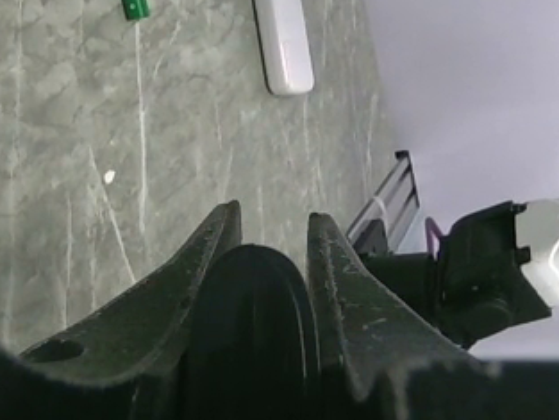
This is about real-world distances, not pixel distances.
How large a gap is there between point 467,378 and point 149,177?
30.6 cm

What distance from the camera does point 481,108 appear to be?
77.8 cm

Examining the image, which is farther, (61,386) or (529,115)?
(529,115)

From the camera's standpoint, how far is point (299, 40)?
1.593ft

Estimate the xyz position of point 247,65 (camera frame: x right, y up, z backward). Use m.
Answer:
(-0.020, 0.093, -0.443)

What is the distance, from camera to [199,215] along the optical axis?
1.215 feet

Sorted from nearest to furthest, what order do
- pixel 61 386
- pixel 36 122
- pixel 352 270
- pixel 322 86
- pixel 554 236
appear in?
pixel 61 386 → pixel 352 270 → pixel 36 122 → pixel 554 236 → pixel 322 86

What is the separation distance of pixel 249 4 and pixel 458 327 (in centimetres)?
27.4

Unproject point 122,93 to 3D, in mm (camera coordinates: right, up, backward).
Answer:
(-71, 53, -317)

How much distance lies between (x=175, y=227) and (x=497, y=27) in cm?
52.8

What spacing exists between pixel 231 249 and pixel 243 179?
0.972 feet

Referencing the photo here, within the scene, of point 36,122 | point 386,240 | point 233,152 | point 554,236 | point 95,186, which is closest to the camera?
point 36,122

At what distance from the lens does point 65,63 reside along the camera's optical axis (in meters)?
0.282

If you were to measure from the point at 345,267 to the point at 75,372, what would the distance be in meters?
0.078

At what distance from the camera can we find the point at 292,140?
0.499 m

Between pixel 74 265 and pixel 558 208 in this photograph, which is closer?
pixel 74 265

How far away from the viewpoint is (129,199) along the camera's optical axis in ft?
1.033

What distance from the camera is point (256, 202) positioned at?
0.434 meters

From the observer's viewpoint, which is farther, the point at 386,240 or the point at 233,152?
the point at 386,240

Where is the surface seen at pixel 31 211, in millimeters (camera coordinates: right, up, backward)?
(-90, 0, -259)

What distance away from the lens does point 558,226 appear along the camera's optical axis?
478 mm

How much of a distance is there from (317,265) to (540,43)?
0.703 metres

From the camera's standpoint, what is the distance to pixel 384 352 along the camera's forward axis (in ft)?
0.117
